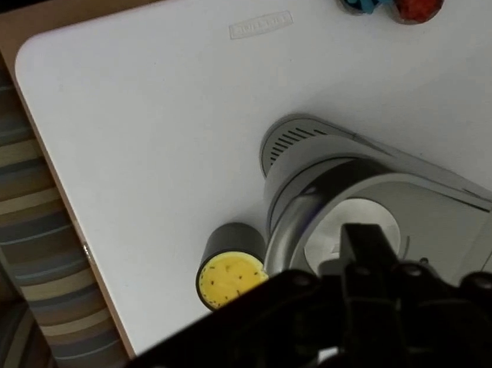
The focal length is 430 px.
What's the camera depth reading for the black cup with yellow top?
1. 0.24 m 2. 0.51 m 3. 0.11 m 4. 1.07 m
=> 2
